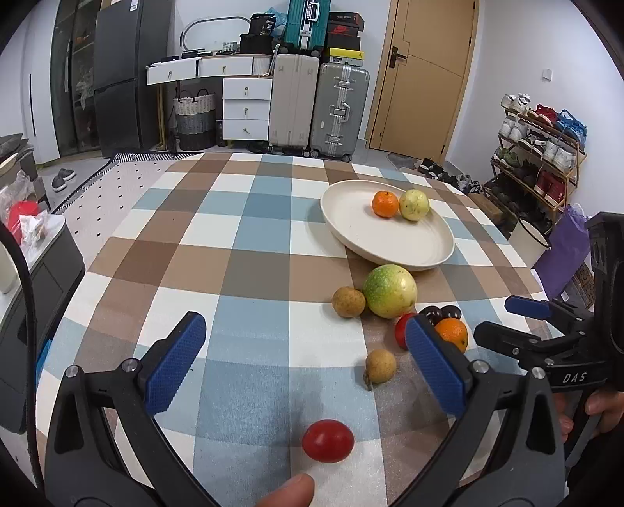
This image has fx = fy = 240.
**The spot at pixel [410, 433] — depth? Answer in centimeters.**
~14.5 cm.

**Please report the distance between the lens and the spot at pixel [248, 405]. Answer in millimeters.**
~159 mm.

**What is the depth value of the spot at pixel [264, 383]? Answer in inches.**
~6.9 in.

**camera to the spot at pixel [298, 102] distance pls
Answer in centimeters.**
~162.8 cm.

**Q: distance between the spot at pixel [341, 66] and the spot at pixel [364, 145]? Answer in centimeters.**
~109.3 cm.

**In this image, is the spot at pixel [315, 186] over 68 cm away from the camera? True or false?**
False.

